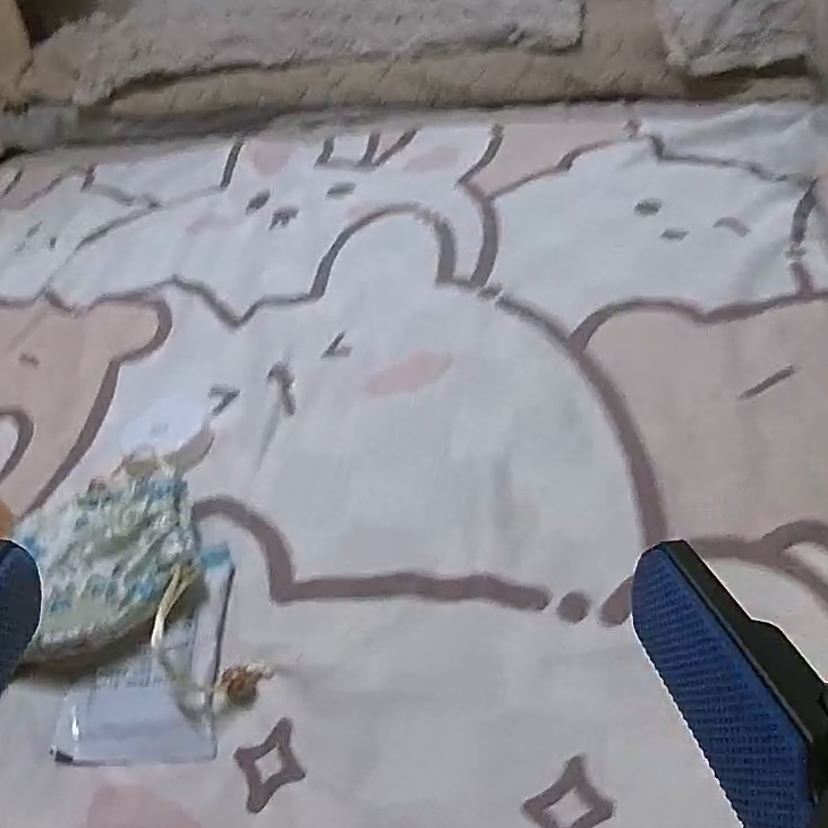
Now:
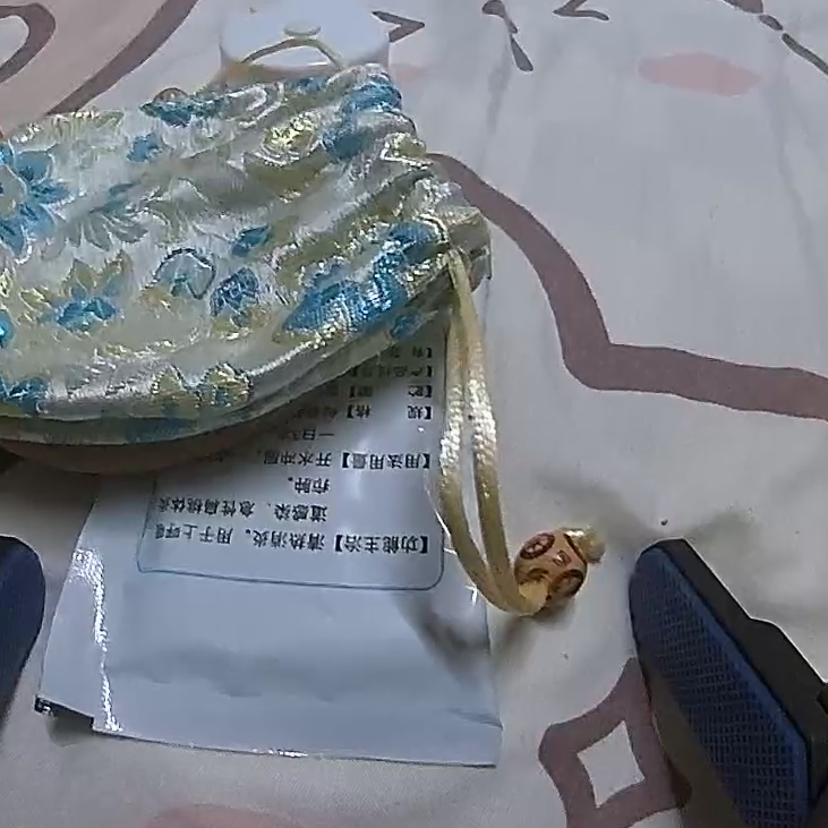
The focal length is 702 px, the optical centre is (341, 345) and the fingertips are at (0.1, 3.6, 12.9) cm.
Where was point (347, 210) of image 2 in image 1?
[144, 552]
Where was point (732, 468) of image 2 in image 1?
[341, 632]
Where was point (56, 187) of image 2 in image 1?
[42, 549]
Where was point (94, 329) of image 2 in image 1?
[62, 612]
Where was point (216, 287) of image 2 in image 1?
[105, 589]
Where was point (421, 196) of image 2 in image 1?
[166, 542]
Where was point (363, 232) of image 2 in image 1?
[148, 561]
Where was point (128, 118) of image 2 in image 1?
[71, 507]
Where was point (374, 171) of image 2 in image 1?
[151, 534]
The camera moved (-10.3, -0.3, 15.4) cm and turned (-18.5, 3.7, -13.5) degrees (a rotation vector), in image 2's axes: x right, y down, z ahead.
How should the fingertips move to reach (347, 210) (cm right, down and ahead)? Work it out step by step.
In image 1: (144, 552)
Lens distortion: too large to triangulate
Depth by eye: about 11.2 cm
Right of the camera = (x - centre x) * depth / focal length = (347 - 341) * 11.2 / 702 = 0.1 cm
Down from the camera = (y - centre y) * depth / focal length = (210 - 345) * 11.2 / 702 = -2.2 cm
From the fingertips = (right, down, depth) - fingertips = (0.1, -2.2, 11.2) - (0.1, 3.6, 12.9) = (0.0, -5.8, -1.7) cm
Between the fingers? no
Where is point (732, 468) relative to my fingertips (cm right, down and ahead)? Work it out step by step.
In image 1: (341, 632)
Lens distortion: too large to triangulate
Depth by eye: about 11.4 cm
Right of the camera: about 7.2 cm
Down from the camera: about 2.3 cm
From the fingertips = (right, down, depth) - fingertips = (7.2, 2.3, 11.4) - (0.1, 3.6, 12.9) = (7.1, -1.3, -1.5) cm
Between the fingers? no
